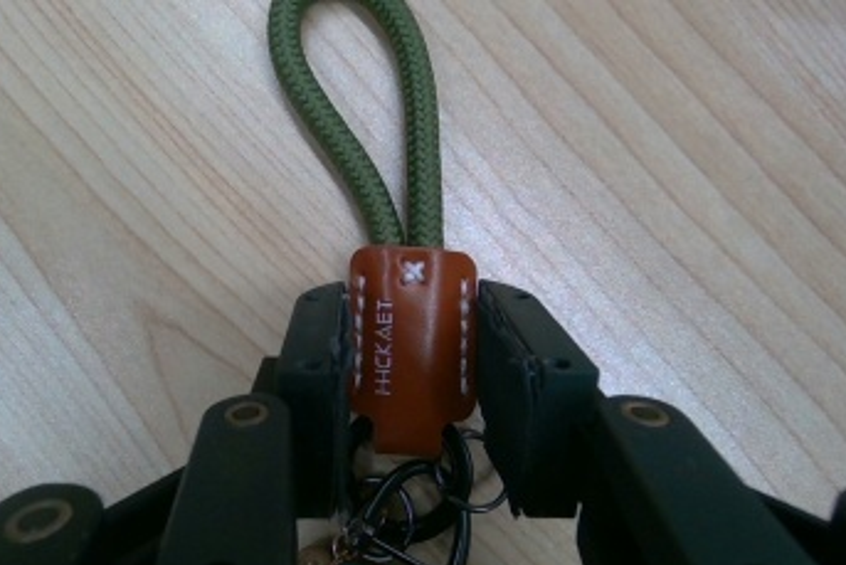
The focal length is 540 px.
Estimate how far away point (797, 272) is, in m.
0.12
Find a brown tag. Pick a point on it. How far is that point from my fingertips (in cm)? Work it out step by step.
Where the fingertips would meet: pixel (409, 326), depth ≈ 11.2 cm
Brown tag: pixel (413, 282), depth ≈ 8.6 cm
Forward = object depth - fingertip depth = 8.6 - 11.2 = -2.6 cm
Right of the fingertips ≈ -0.1 cm
Down from the fingertips ≈ -0.9 cm
Straight-line distance = √(forward² + right² + down²) = √((-2.6)² + (-0.1)² + (-0.9)²) = 2.8 cm
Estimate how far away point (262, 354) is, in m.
0.11
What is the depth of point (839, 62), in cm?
11.8
